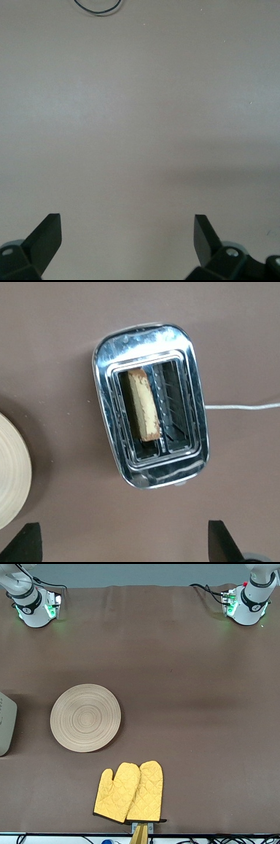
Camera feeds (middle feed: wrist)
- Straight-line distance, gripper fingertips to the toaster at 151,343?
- 0.30 m
